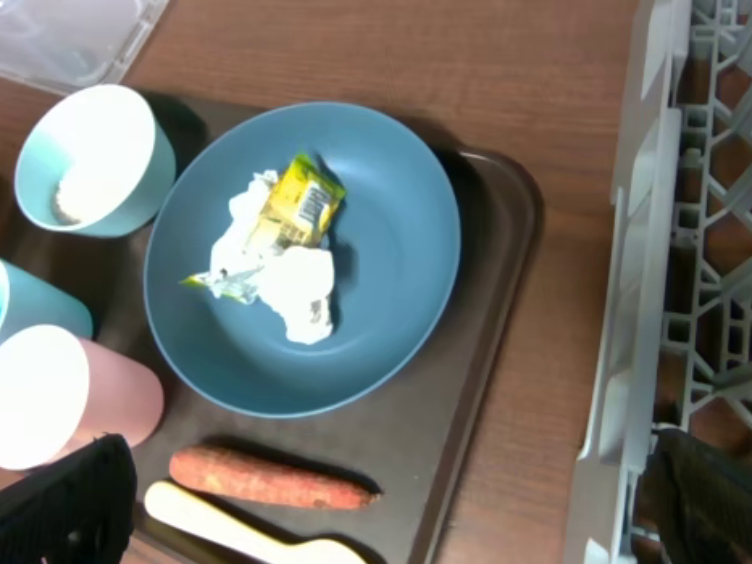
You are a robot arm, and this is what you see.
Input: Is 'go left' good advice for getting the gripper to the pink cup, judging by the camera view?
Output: yes
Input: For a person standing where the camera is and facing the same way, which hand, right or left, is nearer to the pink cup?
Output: left
